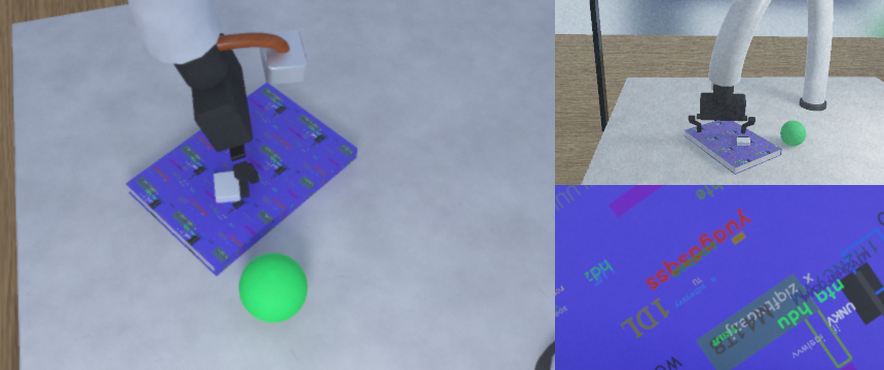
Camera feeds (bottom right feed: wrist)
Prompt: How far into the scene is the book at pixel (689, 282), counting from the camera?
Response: around 12 cm

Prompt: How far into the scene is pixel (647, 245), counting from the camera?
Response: around 12 cm

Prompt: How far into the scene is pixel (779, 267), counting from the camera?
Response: around 12 cm

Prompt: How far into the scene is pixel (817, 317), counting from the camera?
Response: around 12 cm

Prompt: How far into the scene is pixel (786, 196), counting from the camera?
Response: around 12 cm

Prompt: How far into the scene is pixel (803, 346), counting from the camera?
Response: around 12 cm

